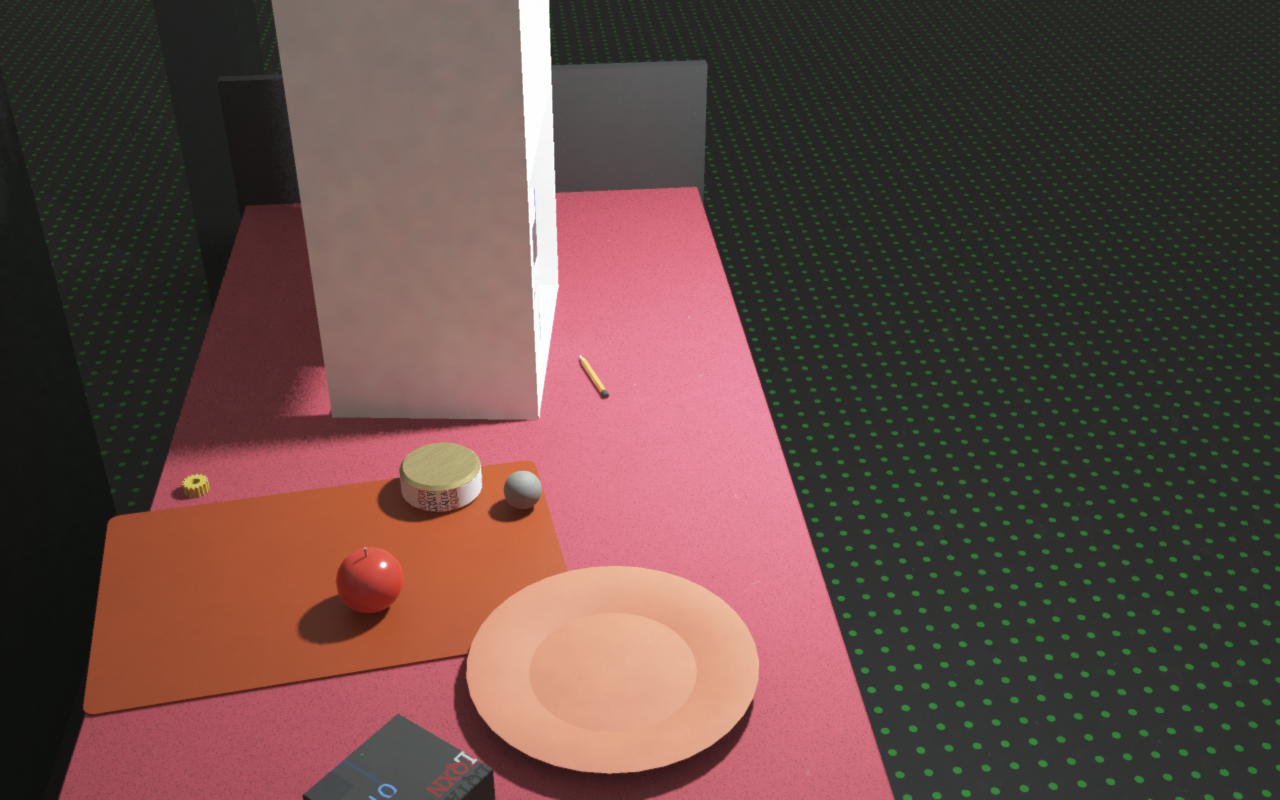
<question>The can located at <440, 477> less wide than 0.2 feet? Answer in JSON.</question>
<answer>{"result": false}</answer>
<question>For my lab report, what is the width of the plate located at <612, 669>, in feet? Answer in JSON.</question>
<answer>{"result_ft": 0.8}</answer>
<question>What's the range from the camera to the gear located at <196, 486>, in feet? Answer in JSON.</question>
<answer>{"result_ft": 4.8}</answer>
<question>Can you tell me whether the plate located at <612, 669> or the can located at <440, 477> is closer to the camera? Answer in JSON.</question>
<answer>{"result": "plate"}</answer>
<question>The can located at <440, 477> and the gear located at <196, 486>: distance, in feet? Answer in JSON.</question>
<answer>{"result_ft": 0.9}</answer>
